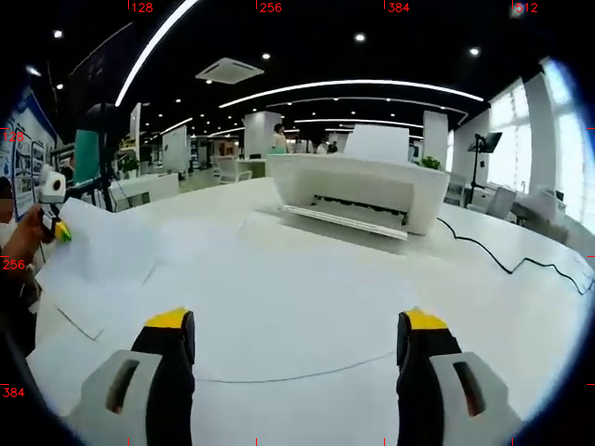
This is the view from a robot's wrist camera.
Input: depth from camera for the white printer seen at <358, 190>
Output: ~43.2 centimeters.
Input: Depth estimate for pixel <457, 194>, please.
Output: ~218.7 centimeters.
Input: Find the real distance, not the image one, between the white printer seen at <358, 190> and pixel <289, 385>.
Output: ~40.8 centimeters.
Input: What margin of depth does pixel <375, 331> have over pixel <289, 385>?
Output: ~4.8 centimeters.
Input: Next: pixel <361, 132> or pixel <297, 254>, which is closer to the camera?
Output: Pixel <297, 254>.
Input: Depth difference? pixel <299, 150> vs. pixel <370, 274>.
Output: ~385.8 centimeters.
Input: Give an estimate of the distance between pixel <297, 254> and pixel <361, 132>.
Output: ~55.7 centimeters.
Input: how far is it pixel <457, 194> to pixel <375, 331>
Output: ~317.9 centimeters.
